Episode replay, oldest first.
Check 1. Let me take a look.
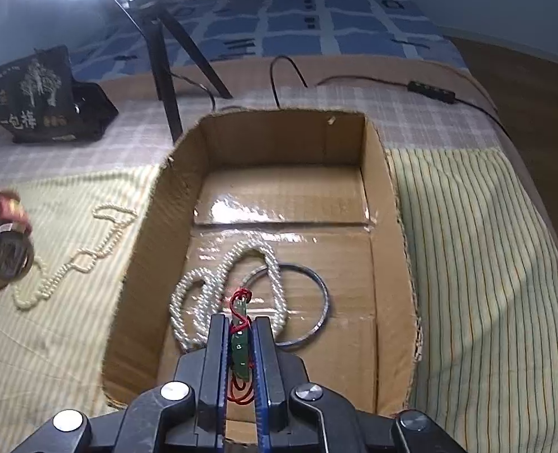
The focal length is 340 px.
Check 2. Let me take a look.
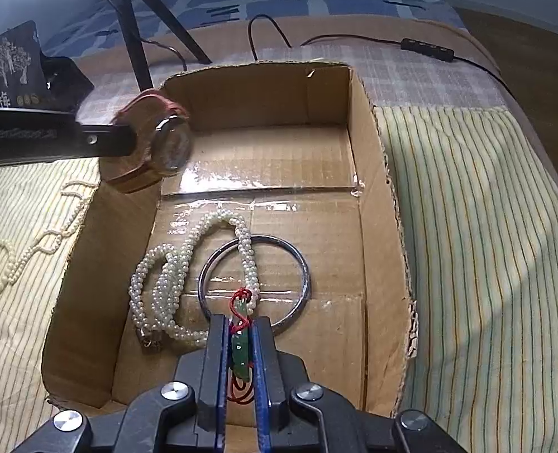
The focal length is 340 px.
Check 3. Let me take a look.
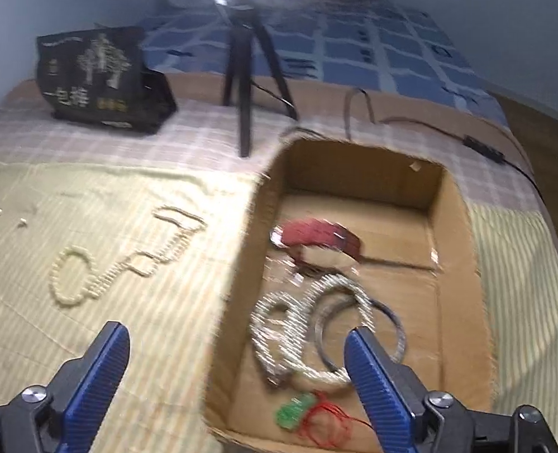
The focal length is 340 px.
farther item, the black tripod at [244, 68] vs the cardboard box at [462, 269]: black tripod
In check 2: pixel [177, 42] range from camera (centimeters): 45.2
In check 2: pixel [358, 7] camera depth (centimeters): 49.8
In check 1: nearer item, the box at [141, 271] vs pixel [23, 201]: box at [141, 271]
